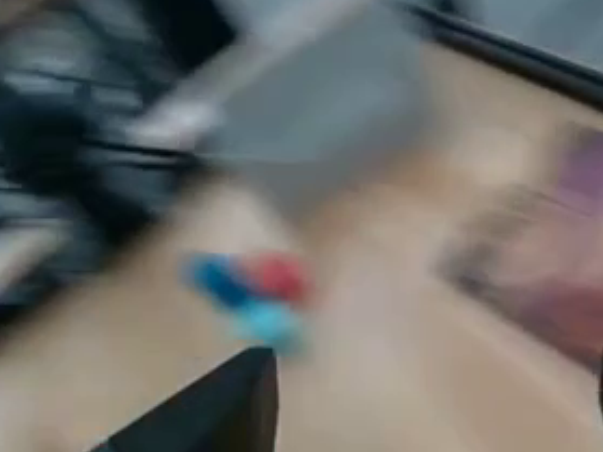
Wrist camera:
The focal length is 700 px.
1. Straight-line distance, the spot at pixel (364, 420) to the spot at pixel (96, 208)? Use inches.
The distance separating the spot at pixel (364, 420) and the spot at pixel (96, 208) is roughly 15.2 inches.
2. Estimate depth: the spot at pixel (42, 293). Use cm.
From the lens, the spot at pixel (42, 293) is about 70.9 centimeters away.
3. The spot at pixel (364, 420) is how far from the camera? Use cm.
From the viewpoint of this photo, the spot at pixel (364, 420) is 43.0 centimeters away.
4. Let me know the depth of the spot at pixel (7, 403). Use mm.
The spot at pixel (7, 403) appears at a camera distance of 640 millimeters.
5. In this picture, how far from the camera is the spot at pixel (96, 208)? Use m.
The distance between the lens and the spot at pixel (96, 208) is 0.701 meters.
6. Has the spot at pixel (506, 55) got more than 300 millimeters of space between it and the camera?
Yes
